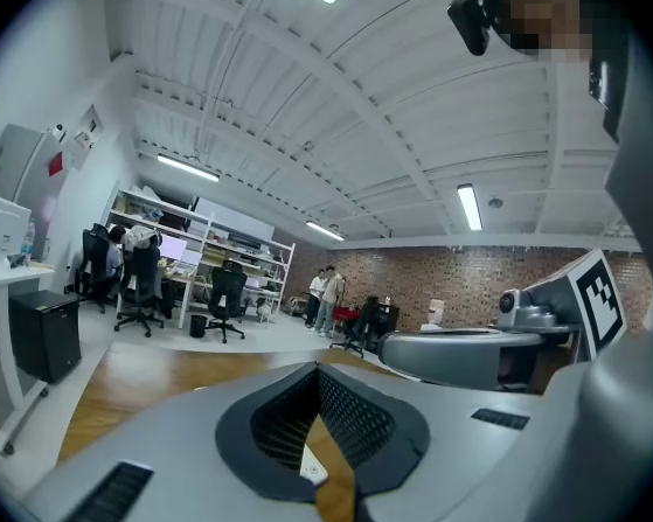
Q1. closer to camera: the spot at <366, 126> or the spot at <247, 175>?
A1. spot at <366, 126>

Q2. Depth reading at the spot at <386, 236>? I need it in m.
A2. 4.25

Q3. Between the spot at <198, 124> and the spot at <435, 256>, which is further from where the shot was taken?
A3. spot at <435, 256>

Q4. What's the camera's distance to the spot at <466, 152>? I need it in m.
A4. 1.58

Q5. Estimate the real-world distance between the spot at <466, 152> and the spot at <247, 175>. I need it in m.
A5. 3.62

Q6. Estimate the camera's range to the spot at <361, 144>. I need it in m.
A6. 1.99

